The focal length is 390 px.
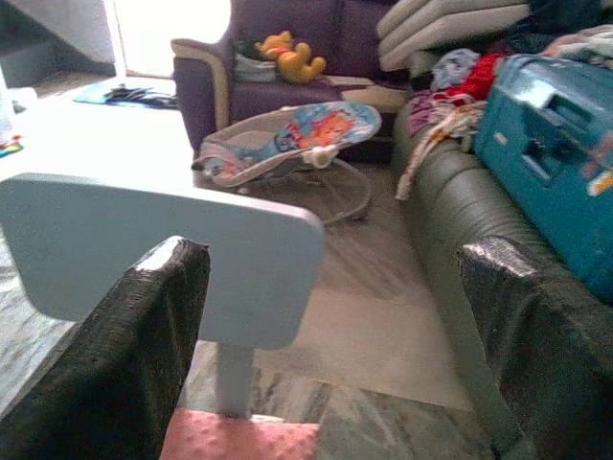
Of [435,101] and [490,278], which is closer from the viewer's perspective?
[490,278]

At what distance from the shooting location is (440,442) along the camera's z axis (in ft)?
2.87

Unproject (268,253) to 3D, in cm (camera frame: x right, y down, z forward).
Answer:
(-4.3, 3.1, 42.7)

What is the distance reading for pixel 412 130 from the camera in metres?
1.29

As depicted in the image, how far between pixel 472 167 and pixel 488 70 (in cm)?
38.4

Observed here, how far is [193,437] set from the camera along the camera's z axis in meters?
0.48

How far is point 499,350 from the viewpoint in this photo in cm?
8.5

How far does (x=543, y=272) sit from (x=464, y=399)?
103.1cm

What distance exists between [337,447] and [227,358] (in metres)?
0.50

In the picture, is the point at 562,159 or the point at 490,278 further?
the point at 562,159

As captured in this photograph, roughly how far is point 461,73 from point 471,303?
1373 millimetres

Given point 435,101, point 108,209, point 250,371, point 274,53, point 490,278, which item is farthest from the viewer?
point 274,53

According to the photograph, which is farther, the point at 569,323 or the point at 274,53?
the point at 274,53

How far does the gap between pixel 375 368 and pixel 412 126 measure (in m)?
0.78

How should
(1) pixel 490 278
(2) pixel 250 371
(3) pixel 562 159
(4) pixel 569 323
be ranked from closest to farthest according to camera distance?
1. (4) pixel 569 323
2. (1) pixel 490 278
3. (2) pixel 250 371
4. (3) pixel 562 159

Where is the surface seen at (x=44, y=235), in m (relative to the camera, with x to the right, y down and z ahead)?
(-0.298, 0.011, 0.439)

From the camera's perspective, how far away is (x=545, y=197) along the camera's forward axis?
75.6 cm

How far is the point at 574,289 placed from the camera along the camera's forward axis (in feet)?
0.23

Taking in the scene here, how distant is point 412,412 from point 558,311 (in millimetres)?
978

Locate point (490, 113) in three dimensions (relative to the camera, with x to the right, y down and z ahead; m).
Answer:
(0.462, -0.283, 0.986)

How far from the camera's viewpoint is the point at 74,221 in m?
0.43

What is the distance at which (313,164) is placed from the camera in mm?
1288

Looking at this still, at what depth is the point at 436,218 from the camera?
104.7 cm
